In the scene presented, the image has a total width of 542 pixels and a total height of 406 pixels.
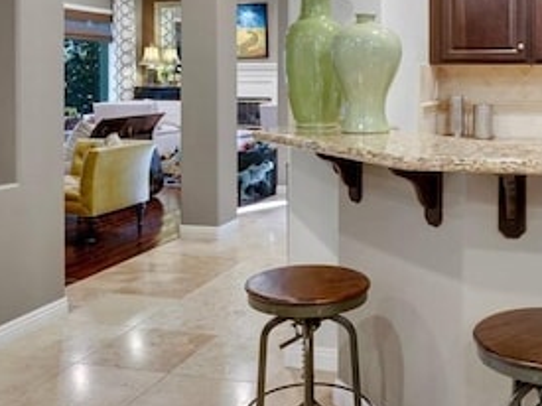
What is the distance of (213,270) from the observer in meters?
4.95

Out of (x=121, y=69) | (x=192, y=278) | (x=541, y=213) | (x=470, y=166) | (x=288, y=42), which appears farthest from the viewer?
(x=121, y=69)

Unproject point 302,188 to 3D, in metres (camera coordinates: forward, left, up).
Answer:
(3.12, -0.14, 0.07)

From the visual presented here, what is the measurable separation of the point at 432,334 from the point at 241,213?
180 inches

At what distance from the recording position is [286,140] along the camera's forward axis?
241 centimetres

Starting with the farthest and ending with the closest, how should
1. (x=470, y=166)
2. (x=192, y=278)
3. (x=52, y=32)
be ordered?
1. (x=192, y=278)
2. (x=52, y=32)
3. (x=470, y=166)

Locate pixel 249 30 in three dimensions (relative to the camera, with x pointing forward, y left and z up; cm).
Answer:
(1072, 32, 259)

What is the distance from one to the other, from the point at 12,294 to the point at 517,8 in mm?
3025

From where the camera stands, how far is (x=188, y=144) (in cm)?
568

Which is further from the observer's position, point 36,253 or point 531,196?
point 36,253

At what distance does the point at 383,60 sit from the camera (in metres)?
2.30

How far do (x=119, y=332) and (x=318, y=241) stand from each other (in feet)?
4.28

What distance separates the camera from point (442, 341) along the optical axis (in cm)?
226

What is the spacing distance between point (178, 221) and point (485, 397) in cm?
472

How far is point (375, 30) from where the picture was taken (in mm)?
2279

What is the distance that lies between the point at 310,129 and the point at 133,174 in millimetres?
3871

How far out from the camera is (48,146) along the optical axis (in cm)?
389

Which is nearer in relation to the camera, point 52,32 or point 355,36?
point 355,36

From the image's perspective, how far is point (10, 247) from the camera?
12.2 feet

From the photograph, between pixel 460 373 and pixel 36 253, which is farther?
pixel 36 253

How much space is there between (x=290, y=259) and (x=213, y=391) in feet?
2.00

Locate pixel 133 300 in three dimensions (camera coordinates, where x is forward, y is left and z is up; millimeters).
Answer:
(4402, 781, -541)

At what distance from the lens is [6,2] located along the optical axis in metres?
3.56
